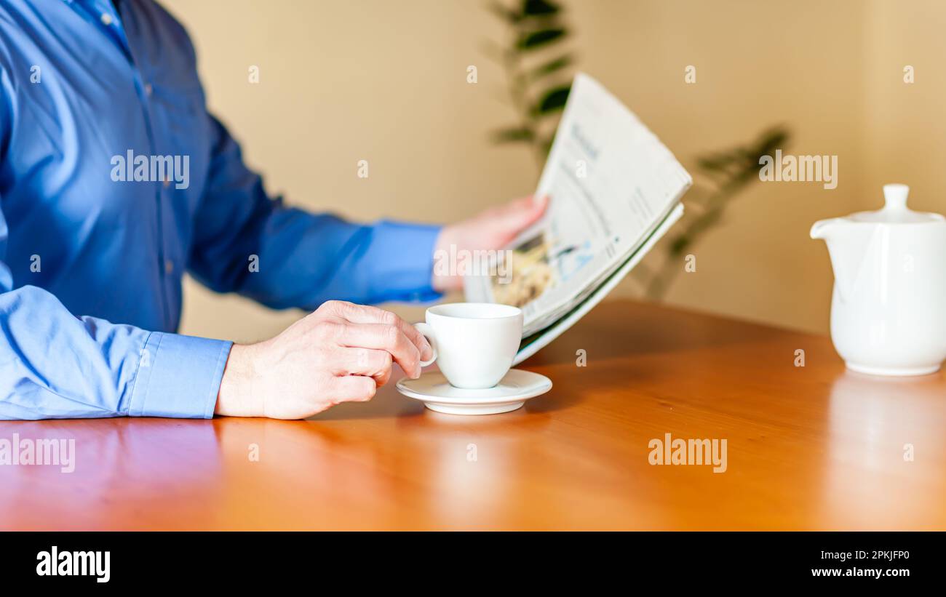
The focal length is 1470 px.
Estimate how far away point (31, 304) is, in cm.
117.2
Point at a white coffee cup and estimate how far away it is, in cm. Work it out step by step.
Pixel: (473, 341)
Endpoints: (415, 326), (519, 343)
Size in the image = sqrt((519 - 415)^2 + (343 - 326)^2) = 105 px
Real size: about 8.6 cm
Distance = focal length * real size / size in the image = 1470 * 8.6 / 105 = 120.4 cm
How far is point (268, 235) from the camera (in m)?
1.706
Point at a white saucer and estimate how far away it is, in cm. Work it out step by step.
Pixel: (475, 400)
Endpoints: (397, 390), (551, 388)
Size in the image = sqrt((551 - 397)^2 + (390 - 388)^2) = 154 px
Real size: about 12.5 cm
Distance = focal length * real size / size in the image = 1470 * 12.5 / 154 = 119.3 cm
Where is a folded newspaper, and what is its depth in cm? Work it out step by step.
Pixel: (586, 215)
Endpoints: (516, 360), (637, 119)
Size in the image = sqrt((637 - 516)^2 + (360 - 119)^2) = 270 px
Real size: about 25.7 cm
Distance = focal length * real size / size in the image = 1470 * 25.7 / 270 = 139.9 cm
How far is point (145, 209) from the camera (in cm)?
144.3
